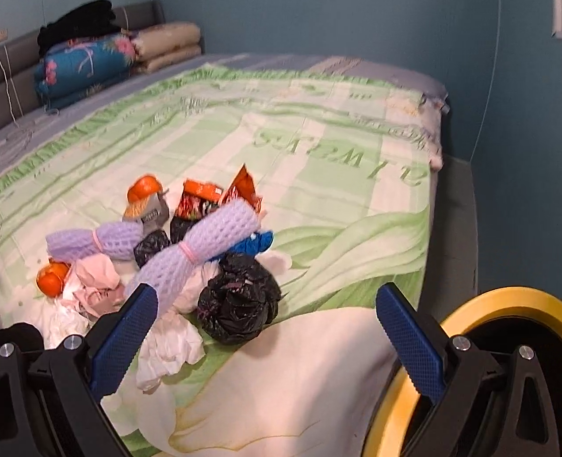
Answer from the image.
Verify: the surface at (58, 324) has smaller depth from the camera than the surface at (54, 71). Yes
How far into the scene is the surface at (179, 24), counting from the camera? Approx. 1518 mm
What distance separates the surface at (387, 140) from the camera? Approx. 504 mm
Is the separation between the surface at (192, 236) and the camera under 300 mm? Yes
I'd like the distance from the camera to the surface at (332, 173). Approx. 427 mm
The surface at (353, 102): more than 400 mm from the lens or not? Yes
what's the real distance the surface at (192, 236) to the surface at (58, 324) Approx. 173 mm
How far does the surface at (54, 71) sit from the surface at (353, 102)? Approx. 1454 mm
